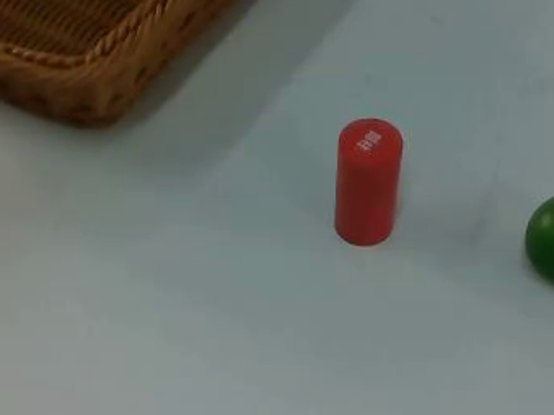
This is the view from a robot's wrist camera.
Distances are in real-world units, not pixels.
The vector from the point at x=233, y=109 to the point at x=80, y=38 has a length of 4 inches.
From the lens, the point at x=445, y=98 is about 21 inches away.
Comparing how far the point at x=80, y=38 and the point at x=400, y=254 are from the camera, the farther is the point at x=80, y=38.
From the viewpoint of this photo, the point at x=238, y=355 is 17 inches away.
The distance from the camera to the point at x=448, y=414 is 16 inches.
